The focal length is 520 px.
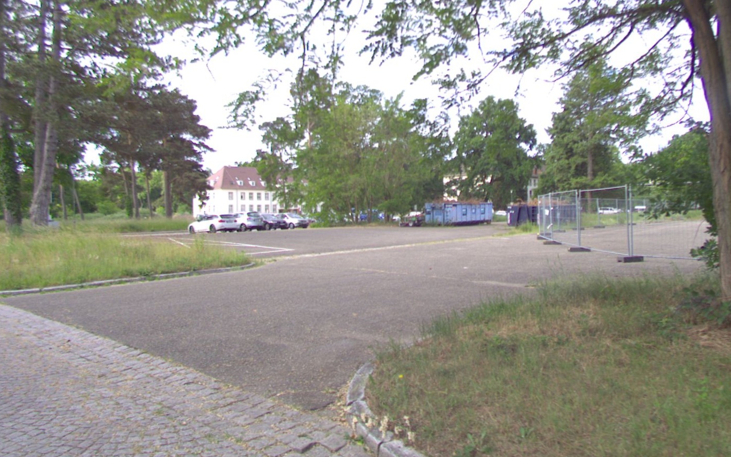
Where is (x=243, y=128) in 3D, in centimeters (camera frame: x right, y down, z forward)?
(-116, -93, 505)

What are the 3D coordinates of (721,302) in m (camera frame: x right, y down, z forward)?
(3.92, 0.80, 5.61)

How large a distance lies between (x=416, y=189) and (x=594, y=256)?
998 inches

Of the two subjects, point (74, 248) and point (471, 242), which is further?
point (471, 242)

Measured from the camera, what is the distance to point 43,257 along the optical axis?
47.0ft

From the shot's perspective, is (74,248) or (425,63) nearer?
(425,63)

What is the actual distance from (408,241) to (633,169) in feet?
64.0

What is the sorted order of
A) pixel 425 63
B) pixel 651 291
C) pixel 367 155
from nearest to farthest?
pixel 425 63
pixel 367 155
pixel 651 291

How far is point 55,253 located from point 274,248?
376 inches

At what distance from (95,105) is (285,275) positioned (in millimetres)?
17172

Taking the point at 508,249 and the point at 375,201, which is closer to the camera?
the point at 508,249

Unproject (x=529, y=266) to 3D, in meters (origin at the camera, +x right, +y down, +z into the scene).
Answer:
(4.25, 0.95, 13.41)

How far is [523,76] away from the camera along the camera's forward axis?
5.42 meters

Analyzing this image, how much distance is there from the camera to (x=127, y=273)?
12.6 meters

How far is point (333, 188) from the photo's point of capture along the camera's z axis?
1602 inches

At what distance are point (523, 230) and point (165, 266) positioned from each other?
23.4 metres

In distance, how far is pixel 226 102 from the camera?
491 cm

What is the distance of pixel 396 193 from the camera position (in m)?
40.1

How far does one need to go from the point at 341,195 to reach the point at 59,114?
70.8 ft

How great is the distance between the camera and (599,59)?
394 cm

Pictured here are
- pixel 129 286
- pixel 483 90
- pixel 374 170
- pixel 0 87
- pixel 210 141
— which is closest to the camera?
pixel 483 90

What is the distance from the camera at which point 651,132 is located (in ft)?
28.2

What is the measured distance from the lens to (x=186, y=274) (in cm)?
1349
